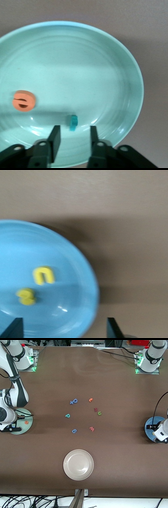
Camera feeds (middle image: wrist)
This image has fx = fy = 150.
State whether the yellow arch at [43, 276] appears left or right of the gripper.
Left.
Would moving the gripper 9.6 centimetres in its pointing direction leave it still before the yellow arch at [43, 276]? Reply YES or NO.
NO.
